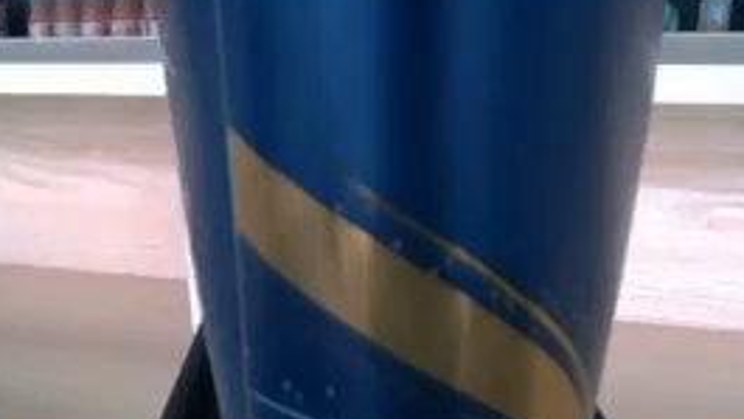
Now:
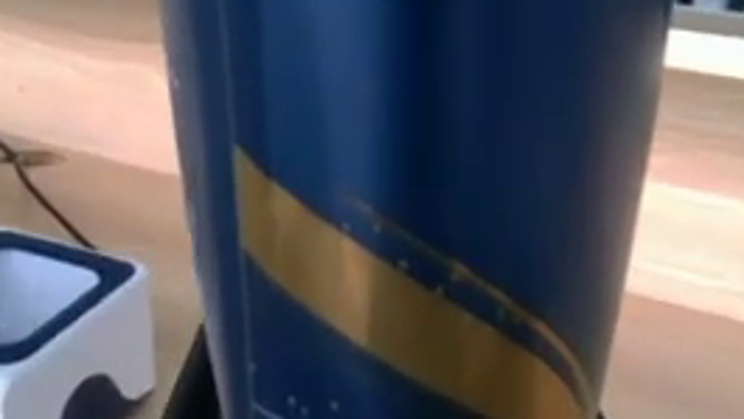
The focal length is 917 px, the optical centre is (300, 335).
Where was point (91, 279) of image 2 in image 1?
out of view
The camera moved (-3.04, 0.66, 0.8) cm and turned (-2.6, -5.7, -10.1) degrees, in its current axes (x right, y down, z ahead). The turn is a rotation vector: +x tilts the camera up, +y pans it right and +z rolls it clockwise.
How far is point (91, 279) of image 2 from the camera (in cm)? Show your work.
Same point in image 1: out of view, so can't triangulate
Depth by eye ≈ 35.5 cm
